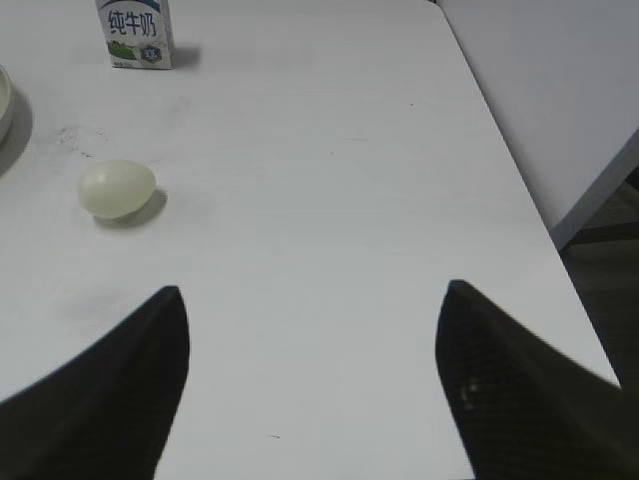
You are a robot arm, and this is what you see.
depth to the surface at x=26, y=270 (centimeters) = 37.4
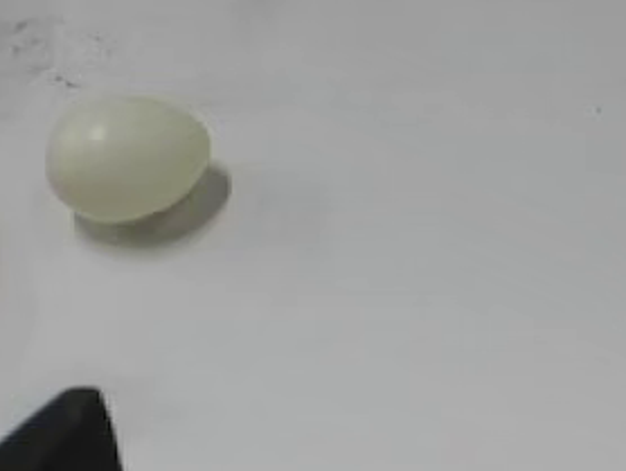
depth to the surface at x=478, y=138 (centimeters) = 45.1
